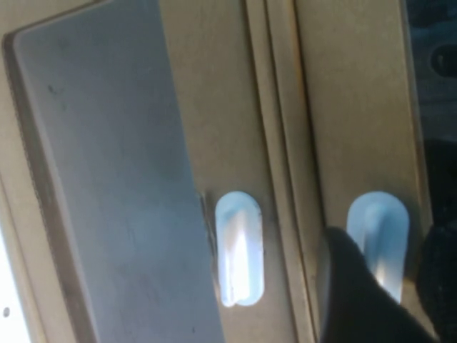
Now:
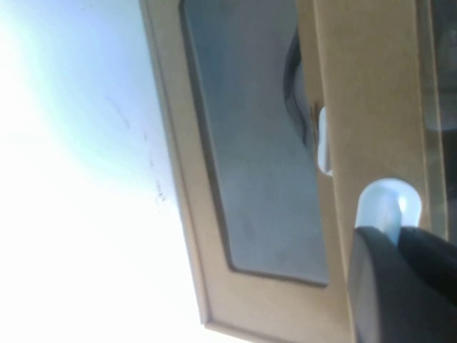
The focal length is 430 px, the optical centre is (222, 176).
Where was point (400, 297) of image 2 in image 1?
on the gripper
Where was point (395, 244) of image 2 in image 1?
on the gripper
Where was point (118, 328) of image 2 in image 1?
out of view
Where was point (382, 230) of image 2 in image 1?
moved
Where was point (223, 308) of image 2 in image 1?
out of view
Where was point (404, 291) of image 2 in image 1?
on the gripper
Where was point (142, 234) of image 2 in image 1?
out of view
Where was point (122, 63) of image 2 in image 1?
out of view
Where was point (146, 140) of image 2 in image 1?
out of view
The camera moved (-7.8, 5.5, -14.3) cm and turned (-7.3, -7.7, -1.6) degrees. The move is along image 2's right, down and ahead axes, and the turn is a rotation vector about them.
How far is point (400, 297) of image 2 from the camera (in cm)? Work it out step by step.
Match in image 1: it moves with the camera, so can't triangulate
Depth by eye ≈ 7.9 cm
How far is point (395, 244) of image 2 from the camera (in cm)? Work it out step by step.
Match in image 1: it moves with the camera, so can't triangulate
Depth by eye ≈ 11.2 cm
